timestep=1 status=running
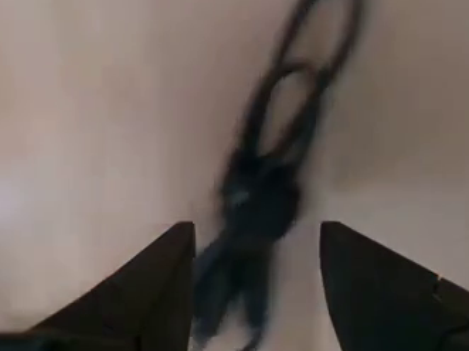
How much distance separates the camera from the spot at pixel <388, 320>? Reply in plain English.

Estimated at 0.073 m.

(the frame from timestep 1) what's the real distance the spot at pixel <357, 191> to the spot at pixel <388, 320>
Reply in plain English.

Roughly 0.062 m in a straight line.

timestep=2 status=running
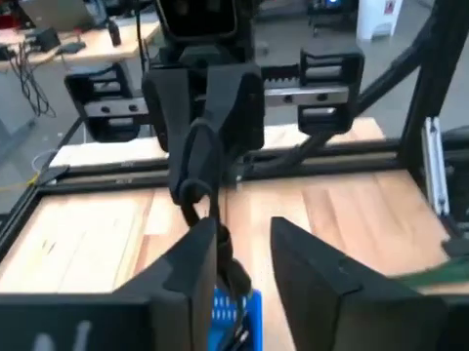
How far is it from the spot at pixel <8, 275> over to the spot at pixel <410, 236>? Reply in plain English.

Just about 0.642 m.

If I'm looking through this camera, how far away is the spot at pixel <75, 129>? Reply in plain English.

Estimated at 2.611 m.

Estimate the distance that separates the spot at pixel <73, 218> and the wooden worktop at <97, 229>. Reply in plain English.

I'd say 0.070 m.

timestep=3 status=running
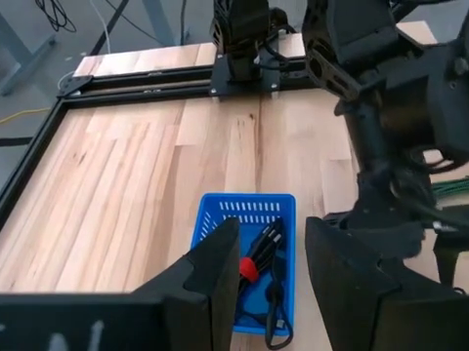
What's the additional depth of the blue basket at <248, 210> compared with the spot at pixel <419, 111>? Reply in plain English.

That's about 0.192 m.

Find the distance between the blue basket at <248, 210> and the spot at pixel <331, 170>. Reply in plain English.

Straight line: 0.142 m.

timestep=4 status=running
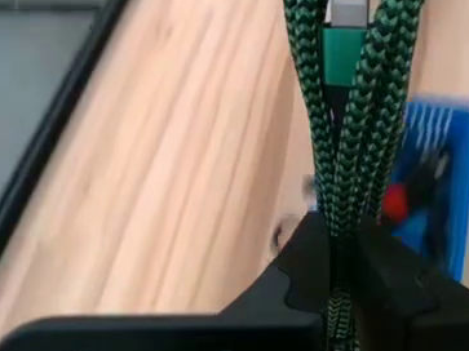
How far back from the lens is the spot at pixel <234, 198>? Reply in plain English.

0.407 m, roughly.

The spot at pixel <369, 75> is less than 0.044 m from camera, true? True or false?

False.

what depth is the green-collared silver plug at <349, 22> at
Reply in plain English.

Approximately 0.085 m.

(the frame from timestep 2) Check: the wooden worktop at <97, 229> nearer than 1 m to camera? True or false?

True.

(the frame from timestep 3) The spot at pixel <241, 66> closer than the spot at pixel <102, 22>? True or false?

True.

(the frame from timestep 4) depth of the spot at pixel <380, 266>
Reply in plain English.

It's roughly 0.071 m from the lens.

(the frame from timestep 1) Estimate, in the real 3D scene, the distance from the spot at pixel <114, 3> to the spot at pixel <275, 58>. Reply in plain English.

The distance is about 0.048 m.

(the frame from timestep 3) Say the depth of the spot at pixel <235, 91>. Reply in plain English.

It's roughly 0.558 m from the lens.

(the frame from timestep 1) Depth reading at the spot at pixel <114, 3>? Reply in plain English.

About 0.126 m.

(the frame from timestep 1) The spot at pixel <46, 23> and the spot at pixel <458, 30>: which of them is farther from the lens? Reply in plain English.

The spot at pixel <46, 23> is farther.

